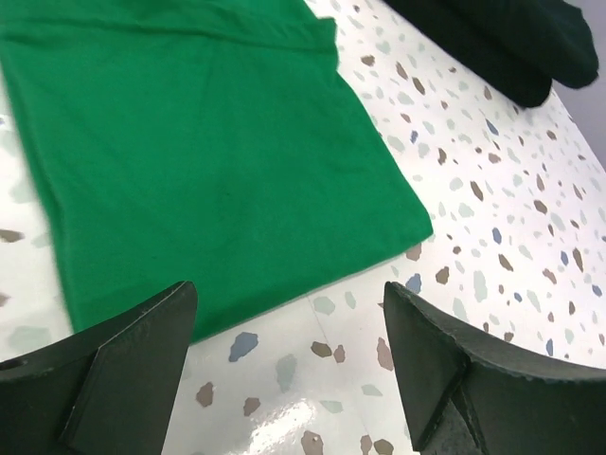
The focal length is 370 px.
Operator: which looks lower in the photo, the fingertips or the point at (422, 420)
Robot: the point at (422, 420)
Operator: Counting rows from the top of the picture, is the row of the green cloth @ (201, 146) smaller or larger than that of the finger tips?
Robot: smaller
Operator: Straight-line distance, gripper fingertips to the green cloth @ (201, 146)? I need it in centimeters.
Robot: 11.8
